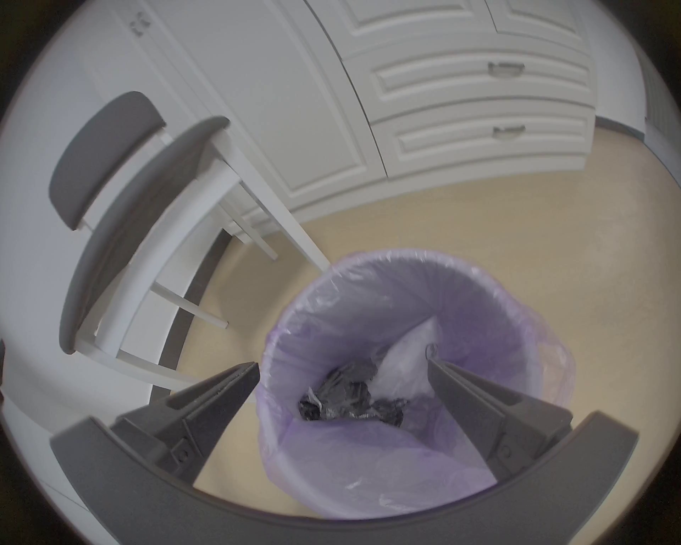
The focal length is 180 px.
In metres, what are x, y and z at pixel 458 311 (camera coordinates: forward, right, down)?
(0.162, 0.118, 0.038)

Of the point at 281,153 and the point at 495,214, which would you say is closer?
the point at 495,214

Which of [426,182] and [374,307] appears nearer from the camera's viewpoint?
[374,307]

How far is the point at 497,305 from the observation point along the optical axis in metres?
0.11

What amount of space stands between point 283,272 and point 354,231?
11.18 inches

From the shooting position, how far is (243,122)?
413 mm

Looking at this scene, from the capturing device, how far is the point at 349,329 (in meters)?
0.21

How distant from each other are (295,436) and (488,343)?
186 mm

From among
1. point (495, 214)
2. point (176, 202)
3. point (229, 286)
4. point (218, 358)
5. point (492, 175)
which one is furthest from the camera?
point (229, 286)

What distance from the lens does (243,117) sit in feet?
1.32

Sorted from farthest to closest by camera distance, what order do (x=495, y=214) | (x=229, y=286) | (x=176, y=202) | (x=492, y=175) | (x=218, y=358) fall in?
(x=229, y=286) → (x=218, y=358) → (x=492, y=175) → (x=495, y=214) → (x=176, y=202)

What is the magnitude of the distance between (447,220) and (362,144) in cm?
32.2

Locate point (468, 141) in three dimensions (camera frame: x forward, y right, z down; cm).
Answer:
(38.8, 36.7, -37.4)

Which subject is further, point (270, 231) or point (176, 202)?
point (270, 231)

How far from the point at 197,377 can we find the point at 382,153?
3.350 feet

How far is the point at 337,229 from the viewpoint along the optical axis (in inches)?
25.28

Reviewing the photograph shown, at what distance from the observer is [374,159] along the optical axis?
1.639 ft

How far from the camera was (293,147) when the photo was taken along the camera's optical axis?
19.13 inches

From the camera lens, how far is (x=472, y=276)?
5.06 inches

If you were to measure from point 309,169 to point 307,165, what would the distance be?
0.02 metres

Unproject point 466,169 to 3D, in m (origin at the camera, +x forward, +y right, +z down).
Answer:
(0.464, 0.402, -0.329)

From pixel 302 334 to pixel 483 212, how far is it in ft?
1.78

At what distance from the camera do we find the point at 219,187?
0.20m
